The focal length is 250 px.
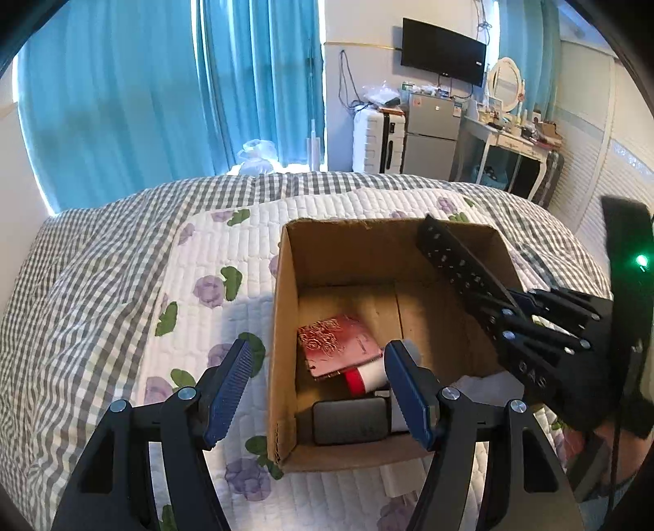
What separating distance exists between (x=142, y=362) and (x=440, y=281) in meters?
0.363

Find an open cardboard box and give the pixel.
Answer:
(282,327)

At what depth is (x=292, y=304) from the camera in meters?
0.237

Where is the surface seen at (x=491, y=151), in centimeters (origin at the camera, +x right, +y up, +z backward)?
(149.2, 110.0, -156.9)

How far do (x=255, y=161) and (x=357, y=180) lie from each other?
116.0cm

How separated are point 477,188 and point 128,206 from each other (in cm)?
77.1

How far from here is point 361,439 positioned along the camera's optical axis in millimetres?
178

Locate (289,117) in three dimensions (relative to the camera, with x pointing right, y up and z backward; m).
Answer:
(-0.227, 1.313, -1.729)

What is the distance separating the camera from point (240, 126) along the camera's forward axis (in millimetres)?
1734

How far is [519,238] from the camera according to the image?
357 millimetres

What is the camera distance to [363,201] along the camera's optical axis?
387 mm

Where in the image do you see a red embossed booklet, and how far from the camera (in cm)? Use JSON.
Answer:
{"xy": [337, 345], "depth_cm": 23.2}

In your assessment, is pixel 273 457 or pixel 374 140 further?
pixel 374 140

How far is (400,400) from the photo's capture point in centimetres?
8.8

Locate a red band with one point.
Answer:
[354,382]

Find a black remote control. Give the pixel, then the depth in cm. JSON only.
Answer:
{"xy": [458, 262], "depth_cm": 18.0}

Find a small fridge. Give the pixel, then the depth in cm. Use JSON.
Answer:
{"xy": [429, 135], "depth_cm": 140.0}

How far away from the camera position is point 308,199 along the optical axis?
1.297ft

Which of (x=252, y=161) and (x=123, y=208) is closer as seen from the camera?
(x=123, y=208)

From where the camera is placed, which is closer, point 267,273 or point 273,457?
point 273,457

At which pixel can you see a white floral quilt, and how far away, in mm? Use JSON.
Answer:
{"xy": [213, 266], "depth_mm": 311}

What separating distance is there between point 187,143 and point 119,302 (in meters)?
1.576

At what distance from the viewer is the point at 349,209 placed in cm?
38.0
